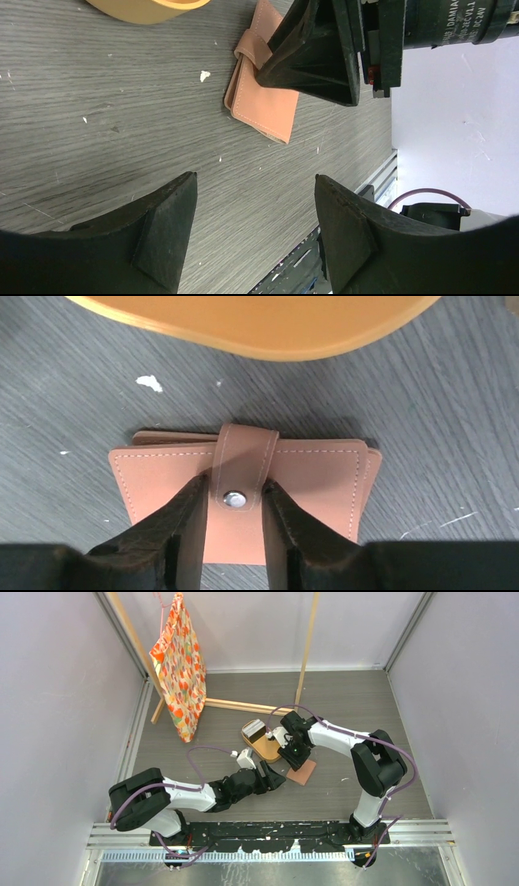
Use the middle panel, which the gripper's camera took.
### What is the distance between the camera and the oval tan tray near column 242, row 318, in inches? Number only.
3.3

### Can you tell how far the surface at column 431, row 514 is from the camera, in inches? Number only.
6.6

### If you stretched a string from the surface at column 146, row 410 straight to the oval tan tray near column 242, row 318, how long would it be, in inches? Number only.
2.9

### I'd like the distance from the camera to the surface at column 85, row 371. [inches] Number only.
5.2

